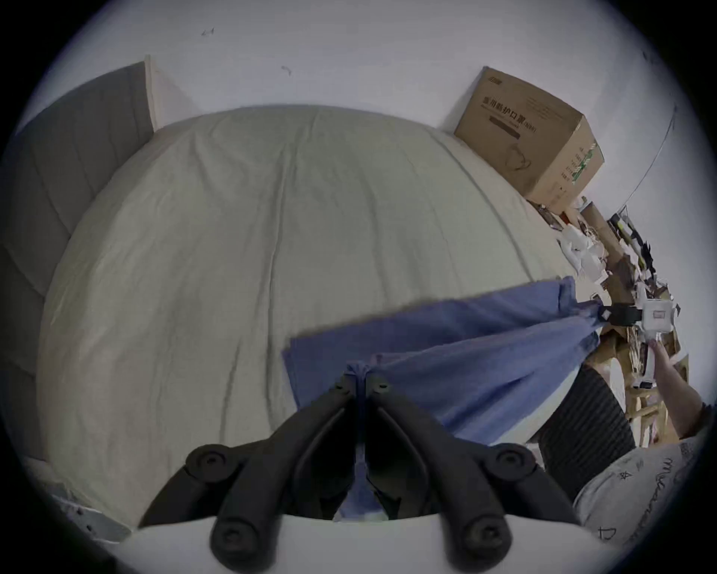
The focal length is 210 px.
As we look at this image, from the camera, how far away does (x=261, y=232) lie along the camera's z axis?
9.89 inches

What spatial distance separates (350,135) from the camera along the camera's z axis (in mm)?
498

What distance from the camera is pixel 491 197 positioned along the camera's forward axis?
0.504 metres

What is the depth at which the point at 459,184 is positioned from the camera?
0.476 m

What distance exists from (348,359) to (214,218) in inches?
10.26

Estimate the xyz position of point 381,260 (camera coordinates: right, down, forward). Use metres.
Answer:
(0.028, -0.035, 0.269)

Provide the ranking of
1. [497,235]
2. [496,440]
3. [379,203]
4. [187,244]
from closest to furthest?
1. [496,440]
2. [187,244]
3. [379,203]
4. [497,235]

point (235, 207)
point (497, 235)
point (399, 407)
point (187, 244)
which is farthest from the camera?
point (497, 235)

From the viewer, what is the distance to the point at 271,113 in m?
0.539

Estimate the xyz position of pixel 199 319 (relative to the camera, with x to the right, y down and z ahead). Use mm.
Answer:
(-163, 32, 177)

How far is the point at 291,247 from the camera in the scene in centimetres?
24.8

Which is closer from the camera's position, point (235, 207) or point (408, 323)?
point (408, 323)

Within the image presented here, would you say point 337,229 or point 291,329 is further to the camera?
point 337,229

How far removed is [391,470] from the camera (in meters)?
0.065

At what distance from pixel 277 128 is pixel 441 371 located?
25.97 inches

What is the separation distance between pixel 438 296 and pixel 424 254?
68 mm

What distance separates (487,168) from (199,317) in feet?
3.406

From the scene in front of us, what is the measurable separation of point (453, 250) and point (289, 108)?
0.796 metres

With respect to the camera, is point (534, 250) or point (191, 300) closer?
point (191, 300)

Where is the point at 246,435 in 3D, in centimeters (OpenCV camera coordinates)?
(-9.6, 12.7, 13.7)

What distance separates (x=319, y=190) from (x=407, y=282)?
8.16 inches

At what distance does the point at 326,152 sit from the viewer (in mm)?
405

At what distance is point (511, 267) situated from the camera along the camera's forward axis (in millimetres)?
344
